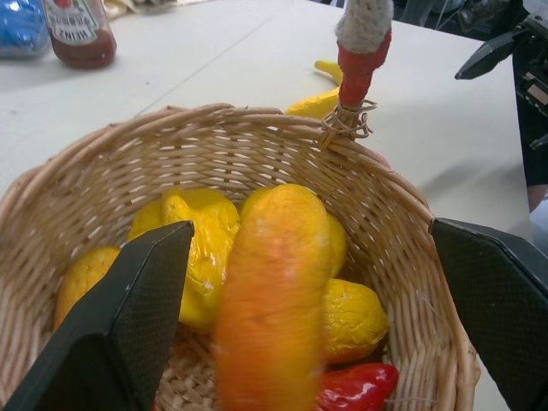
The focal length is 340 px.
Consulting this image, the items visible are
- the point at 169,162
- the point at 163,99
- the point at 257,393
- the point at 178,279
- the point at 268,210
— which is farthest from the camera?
the point at 163,99

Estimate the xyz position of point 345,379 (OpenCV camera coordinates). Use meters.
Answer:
(0.033, 0.079, 0.154)

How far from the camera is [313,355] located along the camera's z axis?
0.136m

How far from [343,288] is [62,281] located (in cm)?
15.3

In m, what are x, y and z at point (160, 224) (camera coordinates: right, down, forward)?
(-0.067, 0.010, 0.202)

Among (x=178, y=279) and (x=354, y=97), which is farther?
(x=354, y=97)

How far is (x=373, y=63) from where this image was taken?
0.144 m

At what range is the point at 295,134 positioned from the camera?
0.208m

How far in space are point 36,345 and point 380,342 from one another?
0.559ft

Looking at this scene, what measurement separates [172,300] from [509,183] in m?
0.372

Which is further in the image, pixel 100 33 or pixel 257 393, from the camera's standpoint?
pixel 100 33

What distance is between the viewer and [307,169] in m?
0.218

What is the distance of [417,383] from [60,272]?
18.5 cm

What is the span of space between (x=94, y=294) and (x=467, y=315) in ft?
0.273

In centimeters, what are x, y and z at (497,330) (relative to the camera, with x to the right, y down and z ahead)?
(4.7, 2.6, 7.1)

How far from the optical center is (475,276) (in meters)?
0.078

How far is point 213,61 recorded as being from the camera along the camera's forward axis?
473 mm

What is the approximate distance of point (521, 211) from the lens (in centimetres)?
31.6

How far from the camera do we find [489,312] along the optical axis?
73 mm

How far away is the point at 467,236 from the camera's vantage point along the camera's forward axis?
0.271 ft

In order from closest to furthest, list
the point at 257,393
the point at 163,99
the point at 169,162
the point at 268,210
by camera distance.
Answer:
the point at 257,393, the point at 268,210, the point at 169,162, the point at 163,99

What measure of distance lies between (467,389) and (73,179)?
19.4 centimetres

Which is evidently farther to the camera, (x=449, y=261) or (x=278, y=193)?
(x=278, y=193)
